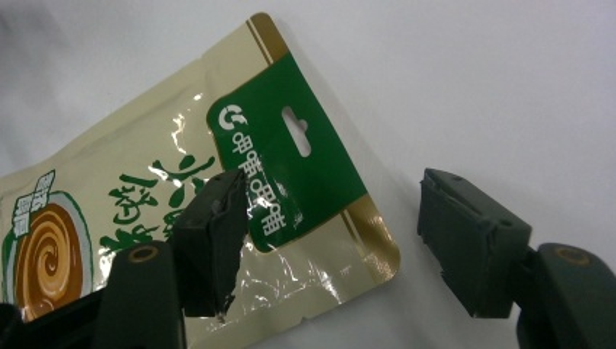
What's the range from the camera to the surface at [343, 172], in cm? 11.1 cm
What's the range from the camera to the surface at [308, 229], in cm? 11.3 cm
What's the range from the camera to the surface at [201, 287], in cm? 7.1 cm
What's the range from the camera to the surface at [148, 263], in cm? 6.2 cm
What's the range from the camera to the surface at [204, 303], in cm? 7.2 cm
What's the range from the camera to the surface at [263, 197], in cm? 12.4 cm
